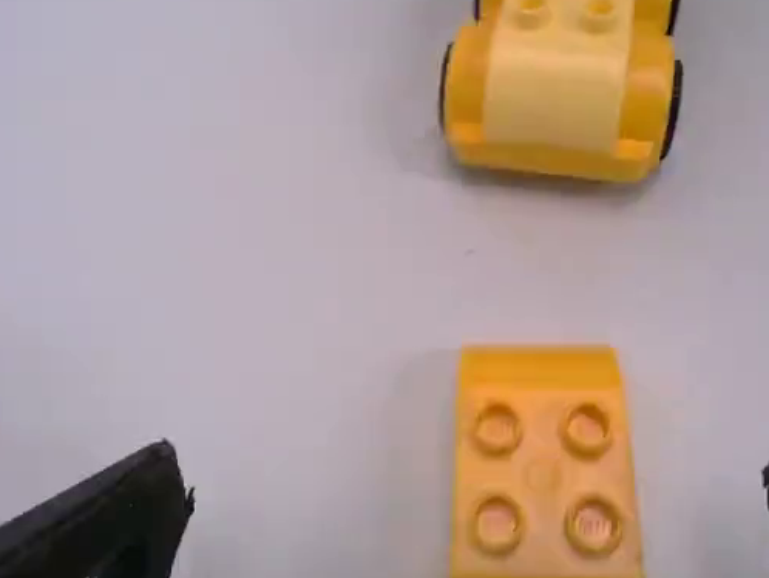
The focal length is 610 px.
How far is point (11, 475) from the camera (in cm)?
13.2
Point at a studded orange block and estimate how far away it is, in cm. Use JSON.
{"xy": [542, 472], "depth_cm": 10.1}
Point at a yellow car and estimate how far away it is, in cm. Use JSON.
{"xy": [562, 70], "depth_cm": 13.8}
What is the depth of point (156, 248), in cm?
16.3
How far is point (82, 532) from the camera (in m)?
0.071
